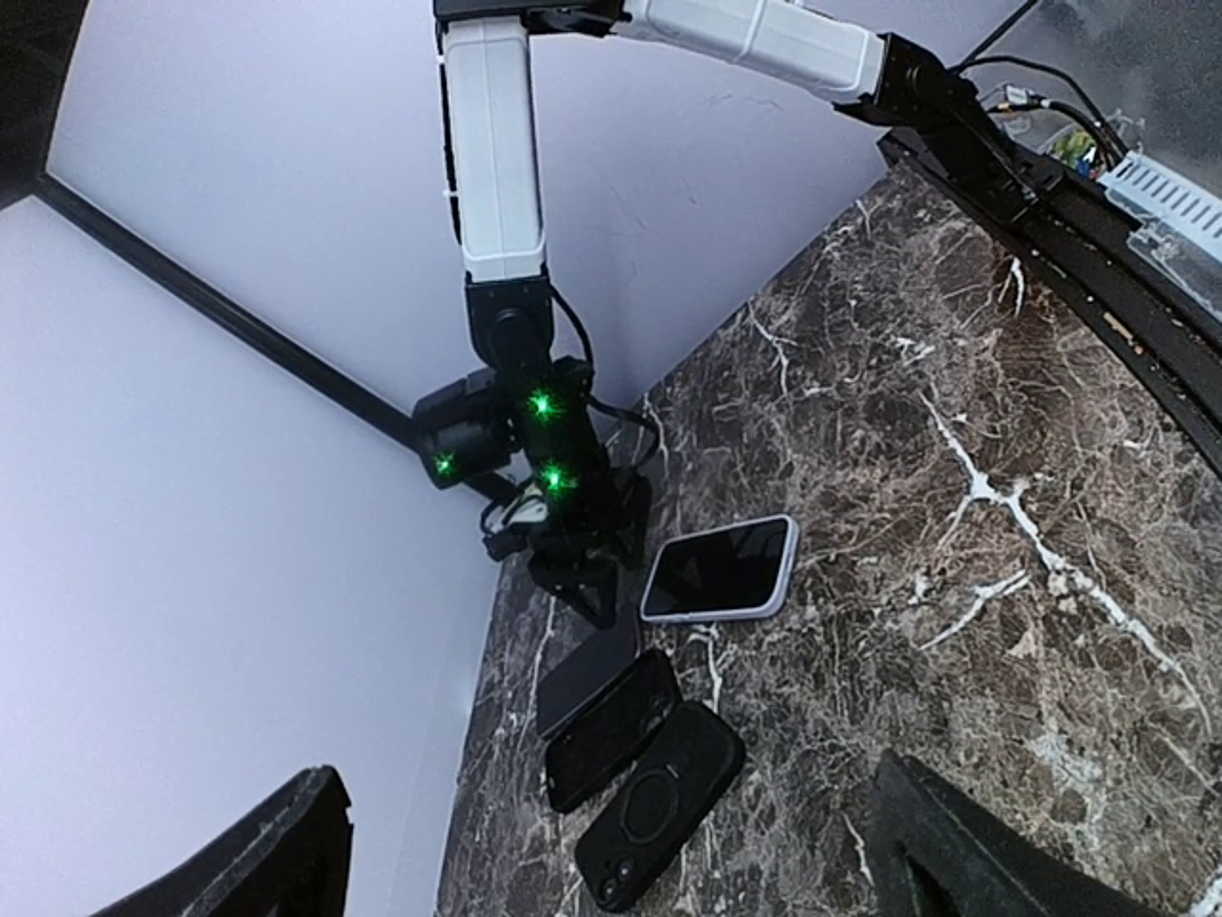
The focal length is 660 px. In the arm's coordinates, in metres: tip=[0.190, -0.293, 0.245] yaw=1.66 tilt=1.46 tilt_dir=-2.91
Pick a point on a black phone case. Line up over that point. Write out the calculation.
Black phone case: pixel (684, 772)
Where the gripper would land: (1056, 901)
Offset right in the picture ≈ -0.188 m
Offset up in the picture ≈ 0.161 m
Picture right, in the arm's axes = (cos(yaw), sin(yaw)) = (cos(1.66), sin(1.66)) = (-0.089, 0.996)
Picture up, in the arm's axes = (-sin(yaw), cos(yaw)) = (-0.996, -0.089)
Move = offset right × picture right + offset up × picture up = -0.188 × (-0.089, 0.996) + 0.161 × (-0.996, -0.089) = (-0.144, -0.202) m
Target = tip + move = (0.190, -0.293) + (-0.144, -0.202) = (0.046, -0.495) m
Length of the move = √((-0.144)² + (-0.202)²) = 0.248 m
Already lined up (within 0.02 m)? 0.248 ≥ 0.02, so no
